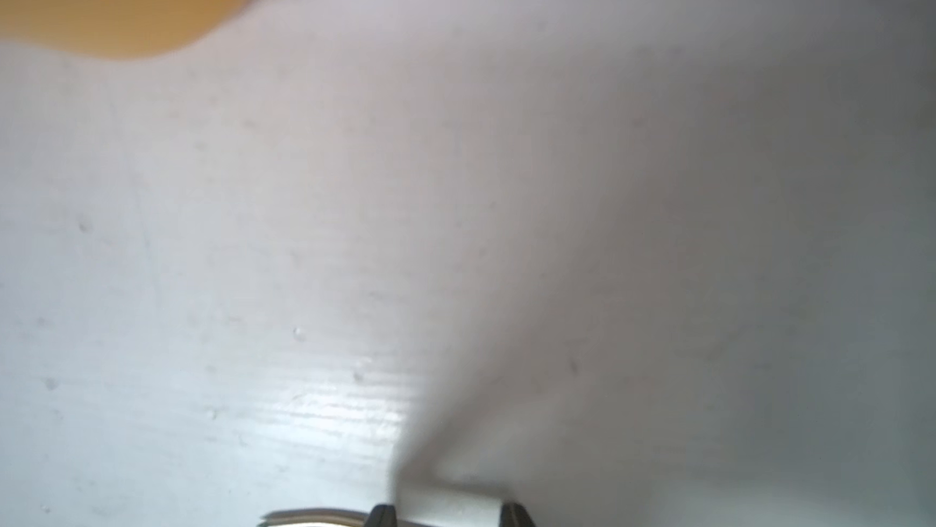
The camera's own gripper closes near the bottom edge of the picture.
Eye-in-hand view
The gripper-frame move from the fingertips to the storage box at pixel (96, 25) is 7 cm to the left, 10 cm up and 3 cm forward.
